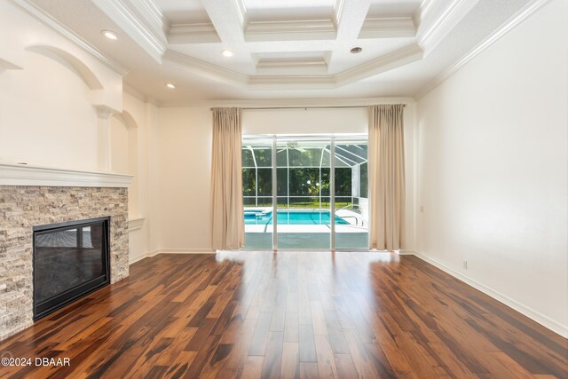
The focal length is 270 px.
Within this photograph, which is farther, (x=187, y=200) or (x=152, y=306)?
(x=187, y=200)

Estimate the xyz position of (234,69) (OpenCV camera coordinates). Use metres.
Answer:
(-0.75, -1.82, 4.03)

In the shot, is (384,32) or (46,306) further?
(384,32)

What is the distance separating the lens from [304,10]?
300 cm

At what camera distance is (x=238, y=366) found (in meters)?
1.80

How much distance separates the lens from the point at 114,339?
6.93 feet

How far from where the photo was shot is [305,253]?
484 cm

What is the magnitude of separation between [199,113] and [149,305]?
3.41 meters

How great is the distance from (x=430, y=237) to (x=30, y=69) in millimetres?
5447

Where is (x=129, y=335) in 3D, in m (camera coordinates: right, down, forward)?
(-1.26, 1.20, 2.16)

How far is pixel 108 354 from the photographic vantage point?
1923mm

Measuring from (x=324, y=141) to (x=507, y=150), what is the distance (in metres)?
2.91

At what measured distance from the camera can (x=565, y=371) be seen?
5.70 ft

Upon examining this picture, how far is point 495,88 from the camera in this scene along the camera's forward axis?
2.89m

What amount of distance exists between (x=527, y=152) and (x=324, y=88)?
2.79m

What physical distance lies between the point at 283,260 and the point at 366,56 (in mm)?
3298

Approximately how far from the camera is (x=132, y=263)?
14.0 feet

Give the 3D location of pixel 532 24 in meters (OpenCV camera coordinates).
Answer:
(2.27, -1.51, 2.43)

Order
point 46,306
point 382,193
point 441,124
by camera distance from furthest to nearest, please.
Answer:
point 382,193 > point 441,124 > point 46,306

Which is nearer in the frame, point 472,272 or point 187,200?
point 472,272

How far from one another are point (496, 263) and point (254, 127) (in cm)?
405

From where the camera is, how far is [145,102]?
464 centimetres

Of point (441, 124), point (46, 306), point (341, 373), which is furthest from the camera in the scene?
point (441, 124)
